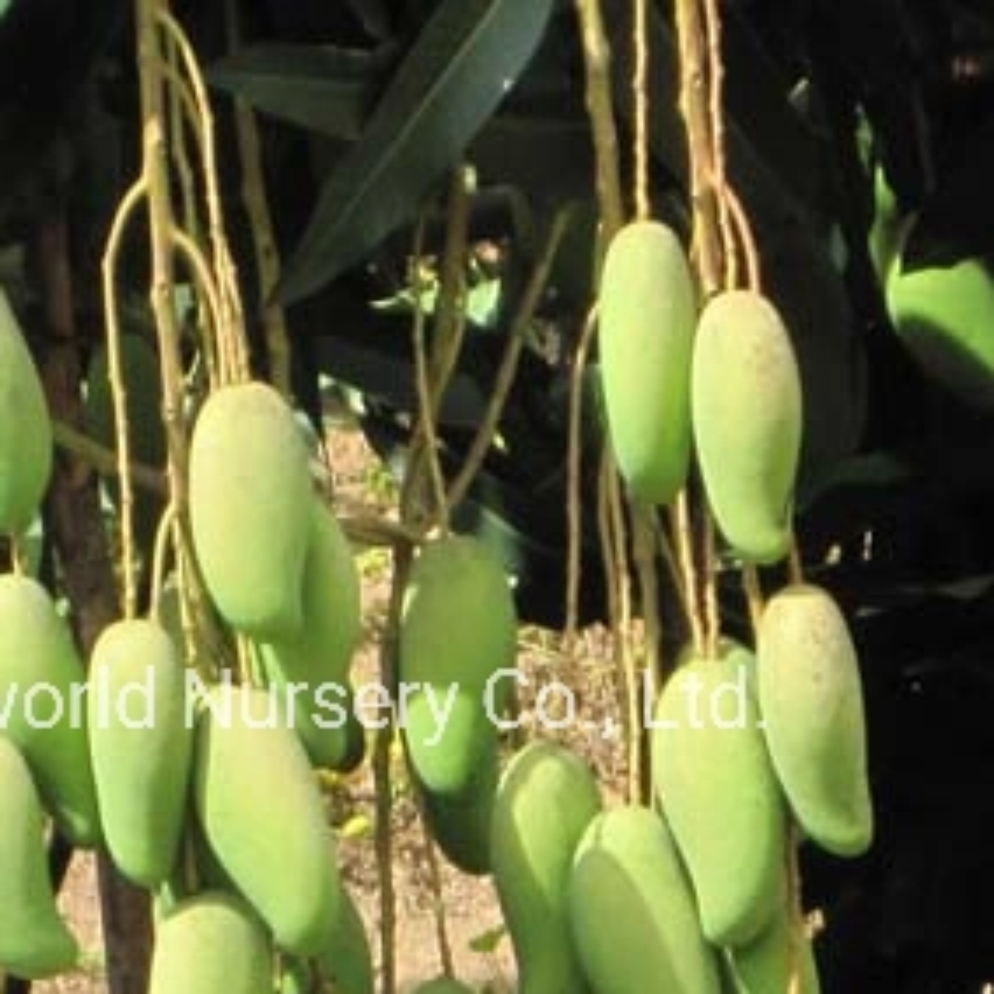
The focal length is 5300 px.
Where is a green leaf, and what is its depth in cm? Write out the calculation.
Position in the image: (306, 85)
Endpoints: (211, 68), (376, 96)
Span in the image = √((376 − 211)² + (96 − 68)²) = 167 px
Physical span ≈ 7.7 cm
Distance from the camera = focal length × physical span ÷ span in the image = 5300 × 7.7 ÷ 167 = 244.4 cm
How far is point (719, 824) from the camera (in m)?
2.204
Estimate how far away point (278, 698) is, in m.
2.266
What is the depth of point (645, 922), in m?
2.234
